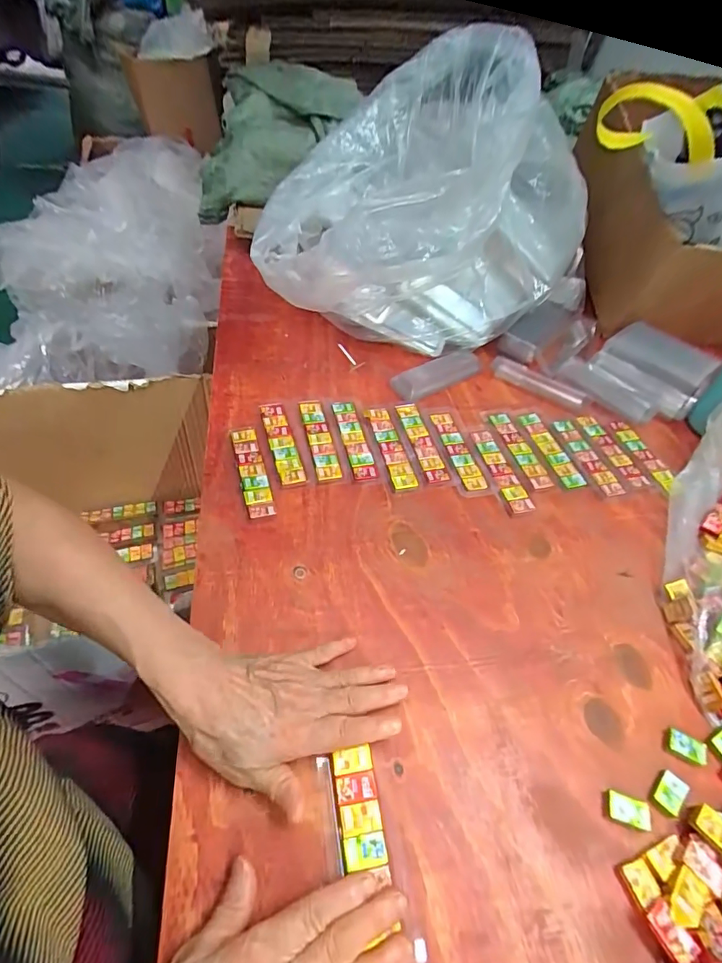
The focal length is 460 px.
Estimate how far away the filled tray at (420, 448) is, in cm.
52.2
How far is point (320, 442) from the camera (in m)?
0.505
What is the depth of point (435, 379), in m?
0.591
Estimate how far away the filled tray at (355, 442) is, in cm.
51.2
